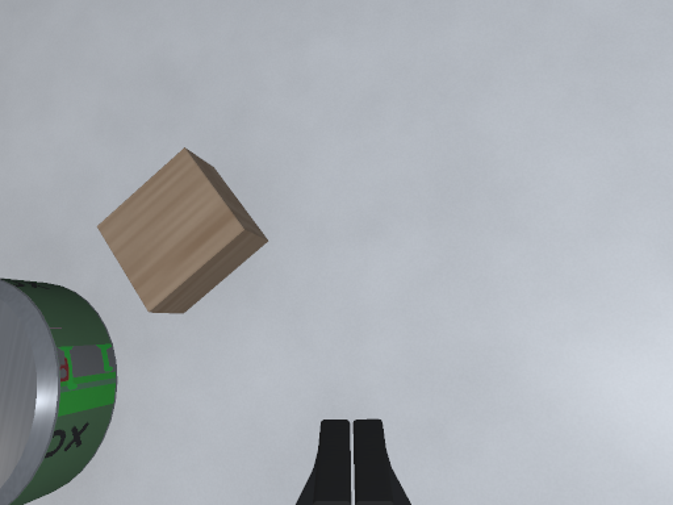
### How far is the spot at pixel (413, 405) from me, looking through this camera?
Around 144 mm

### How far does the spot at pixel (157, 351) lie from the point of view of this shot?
Around 170 mm

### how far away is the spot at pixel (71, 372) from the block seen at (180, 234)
Around 60 mm

